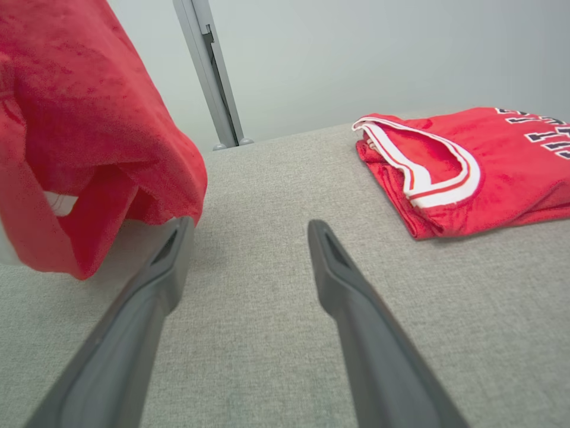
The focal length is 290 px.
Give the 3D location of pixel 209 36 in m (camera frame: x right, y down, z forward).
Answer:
(-0.155, -0.367, 0.577)

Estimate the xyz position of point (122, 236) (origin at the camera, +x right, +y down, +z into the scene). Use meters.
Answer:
(-0.171, 0.024, 0.287)

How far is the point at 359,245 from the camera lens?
23.8cm

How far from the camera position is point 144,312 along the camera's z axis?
67 mm

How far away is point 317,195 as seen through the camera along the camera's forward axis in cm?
29.3

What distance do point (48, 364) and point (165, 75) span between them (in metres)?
0.598

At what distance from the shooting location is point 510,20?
1.941 feet

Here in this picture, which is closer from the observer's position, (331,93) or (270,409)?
(270,409)

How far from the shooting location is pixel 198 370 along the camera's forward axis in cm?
18.2

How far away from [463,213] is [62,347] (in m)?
0.319

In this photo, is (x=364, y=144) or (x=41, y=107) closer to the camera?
(x=41, y=107)

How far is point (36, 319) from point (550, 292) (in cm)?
38.2

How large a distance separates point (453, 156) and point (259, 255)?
0.198m

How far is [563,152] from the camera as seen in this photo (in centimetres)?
26.0

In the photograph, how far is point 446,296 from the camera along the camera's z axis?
0.199 m

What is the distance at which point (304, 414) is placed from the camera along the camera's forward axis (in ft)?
0.524

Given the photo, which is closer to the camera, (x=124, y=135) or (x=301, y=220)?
(x=124, y=135)

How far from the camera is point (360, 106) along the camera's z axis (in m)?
0.689

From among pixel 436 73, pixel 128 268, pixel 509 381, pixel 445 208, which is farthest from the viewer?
pixel 436 73

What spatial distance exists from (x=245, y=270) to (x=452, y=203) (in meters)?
0.165

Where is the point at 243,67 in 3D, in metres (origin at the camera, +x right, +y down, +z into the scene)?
(-0.090, -0.318, 0.617)

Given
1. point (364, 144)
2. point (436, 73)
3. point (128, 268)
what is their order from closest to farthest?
1. point (128, 268)
2. point (364, 144)
3. point (436, 73)

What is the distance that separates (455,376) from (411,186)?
0.136m
